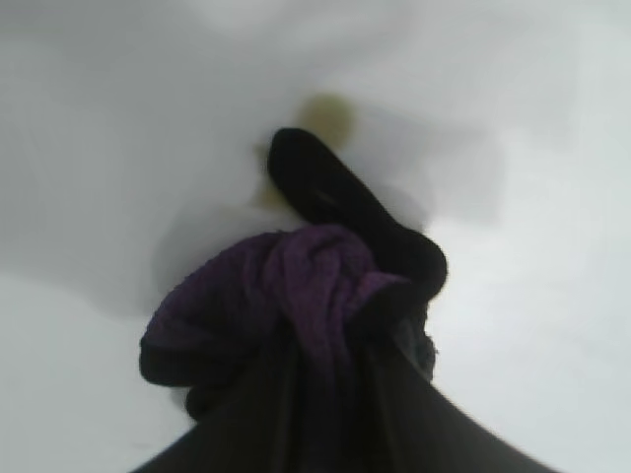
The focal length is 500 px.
<question>Would you say the spot at pixel 572,405 is behind the spot at pixel 3,198, depth-wise, from the camera's view? Yes or no?</question>
<answer>yes</answer>
<question>In this picture, how far from the camera is the spot at pixel 132,275, in cm? A rough figure will do. Tell me briefly.</question>
<answer>Depth: 14 centimeters.</answer>
<question>What's the depth of the olive stain at 331,113 in this frame, in cm? A rough figure will do. Tell me briefly.</question>
<answer>About 13 centimeters.</answer>
<question>Could you tell me how far apart the spot at pixel 572,405 and the olive stain at 331,113 really are, in cm? A rough figure will do. Tell me briefly.</question>
<answer>12 centimeters</answer>
<question>Along the viewing direction, how far away is the spot at pixel 438,22, in cm? A rough figure will do. Tell me briefly.</question>
<answer>About 13 centimeters from the camera.</answer>
<question>Measure the straight-line distance from the spot at pixel 143,329 to the spot at pixel 53,170. (in cm) A rough figure will do. Tell me briefly.</question>
<answer>Somewhere around 5 centimeters.</answer>
<question>How far into the scene is the spot at pixel 143,329, counting from the camera, in cm? A rough figure will do. Tell me briefly.</question>
<answer>Close to 15 centimeters.</answer>
<question>What's the 3D distance the spot at pixel 3,198 to the spot at pixel 185,158, in cm? A rough figure will do. Tell me briefly.</question>
<answer>Estimated: 5 centimeters.</answer>
